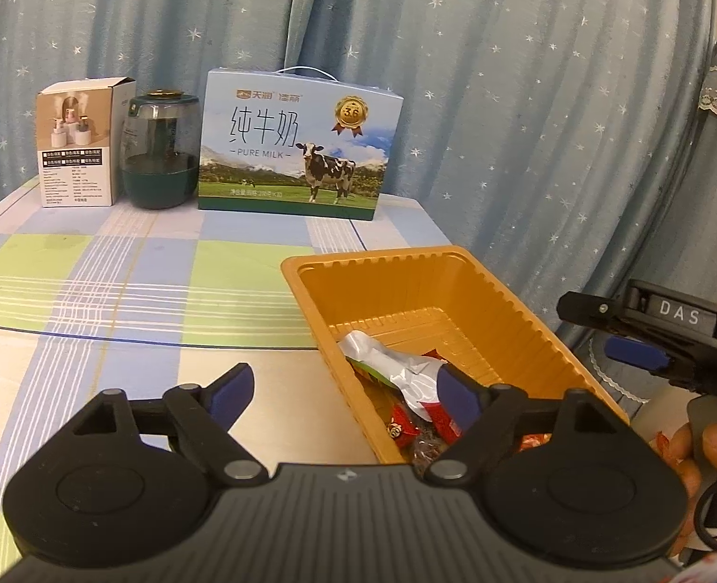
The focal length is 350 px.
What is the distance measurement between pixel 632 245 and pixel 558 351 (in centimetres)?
109.9

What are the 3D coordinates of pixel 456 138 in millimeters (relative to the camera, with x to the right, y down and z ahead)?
(224, -343, 722)

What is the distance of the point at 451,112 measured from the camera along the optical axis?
680 mm

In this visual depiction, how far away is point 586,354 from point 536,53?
108.6cm

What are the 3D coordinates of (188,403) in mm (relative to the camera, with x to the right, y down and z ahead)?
(-45, 30, 84)

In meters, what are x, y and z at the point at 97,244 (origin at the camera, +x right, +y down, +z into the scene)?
(-0.325, -0.057, 0.349)

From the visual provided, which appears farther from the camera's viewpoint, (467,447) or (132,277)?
(132,277)

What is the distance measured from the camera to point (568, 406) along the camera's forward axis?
0.080 m

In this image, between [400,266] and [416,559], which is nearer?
[416,559]

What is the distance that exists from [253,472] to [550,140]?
1032mm

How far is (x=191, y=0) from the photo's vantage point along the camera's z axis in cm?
45.9

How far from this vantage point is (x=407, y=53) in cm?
58.3

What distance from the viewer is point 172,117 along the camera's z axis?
389 mm

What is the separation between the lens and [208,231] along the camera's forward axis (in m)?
0.431

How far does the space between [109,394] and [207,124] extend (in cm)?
43.3

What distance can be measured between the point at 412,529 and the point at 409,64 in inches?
29.33

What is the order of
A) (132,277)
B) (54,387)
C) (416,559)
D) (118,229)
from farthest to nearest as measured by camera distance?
(118,229)
(132,277)
(54,387)
(416,559)

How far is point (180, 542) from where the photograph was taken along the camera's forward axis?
0.126 ft

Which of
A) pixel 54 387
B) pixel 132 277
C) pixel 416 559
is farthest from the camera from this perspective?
pixel 132 277

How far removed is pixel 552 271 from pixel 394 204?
679 millimetres

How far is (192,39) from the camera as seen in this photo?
51.6 centimetres

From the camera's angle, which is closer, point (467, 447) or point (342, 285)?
point (467, 447)

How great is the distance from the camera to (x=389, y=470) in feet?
0.201
